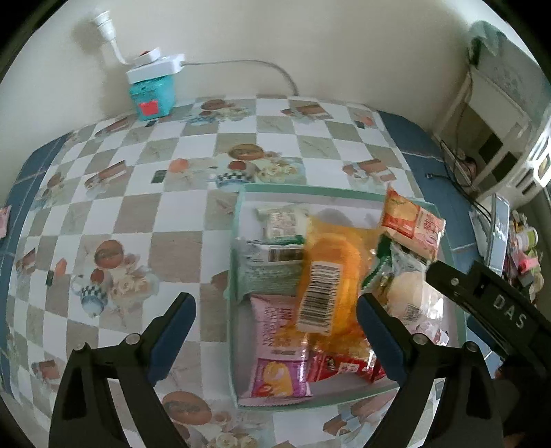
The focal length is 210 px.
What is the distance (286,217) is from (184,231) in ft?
0.396

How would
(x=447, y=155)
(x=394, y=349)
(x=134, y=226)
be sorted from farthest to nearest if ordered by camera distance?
1. (x=447, y=155)
2. (x=134, y=226)
3. (x=394, y=349)

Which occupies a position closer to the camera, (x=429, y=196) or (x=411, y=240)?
(x=411, y=240)

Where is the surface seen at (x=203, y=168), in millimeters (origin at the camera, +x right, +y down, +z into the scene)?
(-103, -99, 283)

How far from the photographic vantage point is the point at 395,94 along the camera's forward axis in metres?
0.394

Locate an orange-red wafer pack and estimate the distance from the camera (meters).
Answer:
(413, 224), 0.203 meters

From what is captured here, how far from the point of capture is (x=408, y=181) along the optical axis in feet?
1.048

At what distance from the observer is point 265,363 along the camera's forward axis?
0.150m

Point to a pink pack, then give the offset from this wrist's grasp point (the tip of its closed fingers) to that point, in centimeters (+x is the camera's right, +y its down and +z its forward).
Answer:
[279, 344], offset (0.4, 5.3, 2.6)

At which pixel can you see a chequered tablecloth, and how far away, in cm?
[103, 206], 23.9 cm

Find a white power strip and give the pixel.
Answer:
(155, 69)

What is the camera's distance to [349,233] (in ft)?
0.516

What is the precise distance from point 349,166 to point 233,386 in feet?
1.096

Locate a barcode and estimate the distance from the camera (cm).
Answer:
[330,275], 14.0 cm

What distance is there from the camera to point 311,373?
0.154 meters

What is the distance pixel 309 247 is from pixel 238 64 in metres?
0.414

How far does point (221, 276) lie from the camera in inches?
8.58

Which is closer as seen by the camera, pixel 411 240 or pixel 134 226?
pixel 411 240

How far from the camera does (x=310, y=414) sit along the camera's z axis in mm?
157

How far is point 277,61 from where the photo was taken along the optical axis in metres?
0.332

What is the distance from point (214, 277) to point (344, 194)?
18.7 centimetres

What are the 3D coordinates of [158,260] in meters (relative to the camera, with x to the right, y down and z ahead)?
(-0.134, 0.028, 0.217)
